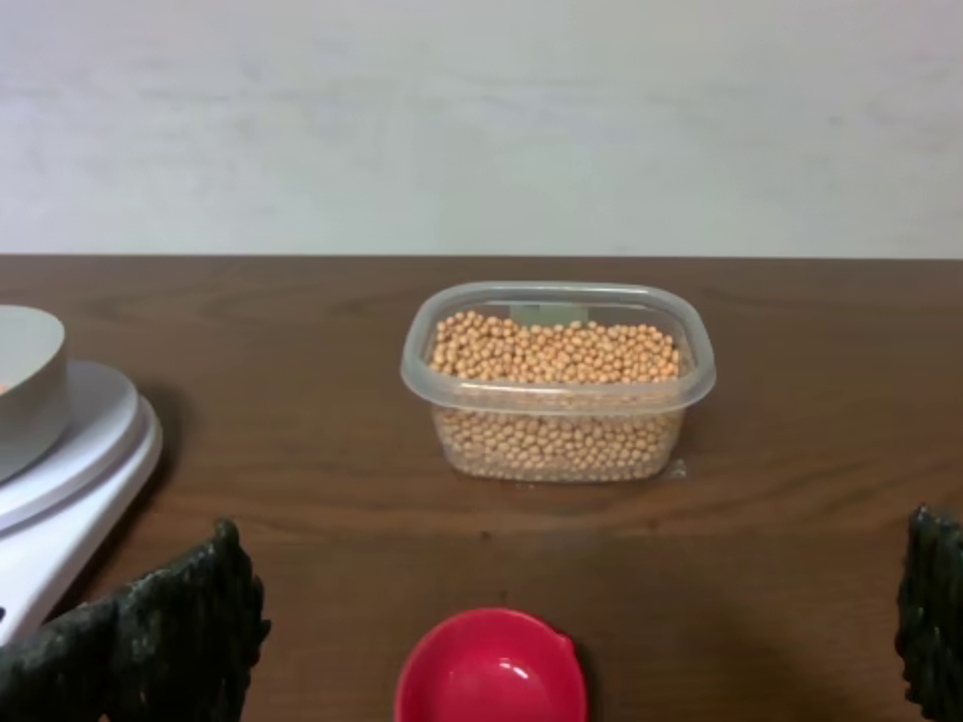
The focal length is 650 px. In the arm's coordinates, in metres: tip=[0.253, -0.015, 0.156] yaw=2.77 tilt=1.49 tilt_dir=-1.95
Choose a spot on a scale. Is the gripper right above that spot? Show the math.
Scale: pixel (17, 538)
Where the gripper would land: below the image
Offset right in the image ≈ -0.237 m
Offset up in the image ≈ 0.140 m
Image right, in the arm's axes = (cos(yaw), sin(yaw)) = (cos(2.77), sin(2.77)) = (-0.932, 0.363)
Image up, in the arm's axes = (-sin(yaw), cos(yaw)) = (-0.363, -0.932)
Move = offset right × image right + offset up × image up = -0.237 × (-0.932, 0.363) + 0.140 × (-0.363, -0.932) = (0.170, -0.217) m
Goal = tip + move = (0.253, -0.015) + (0.170, -0.217) = (0.423, -0.232) m
Distance to move = √(0.170² + (-0.217)²) = 0.276 m
Lined up (within 0.02 m)? 0.276 ≥ 0.02, so no
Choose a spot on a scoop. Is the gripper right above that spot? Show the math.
Scoop: pixel (488, 670)
Where the gripper would land: below the image
Offset right in the image ≈ -0.027 m
Offset up in the image ≈ 0.085 m
Image right, in the arm's axes = (cos(yaw), sin(yaw)) = (cos(2.77), sin(2.77)) = (-0.932, 0.363)
Image up, in the arm's axes = (-sin(yaw), cos(yaw)) = (-0.363, -0.932)
Move = offset right × image right + offset up × image up = -0.027 × (-0.932, 0.363) + 0.085 × (-0.363, -0.932) = (-0.006, -0.089) m
Goal = tip + move = (0.253, -0.015) + (-0.006, -0.089) = (0.247, -0.104) m
Distance to move = √((-0.006)² + (-0.089)²) = 0.089 m
Lined up (within 0.02 m)? 0.089 ≥ 0.02, so no
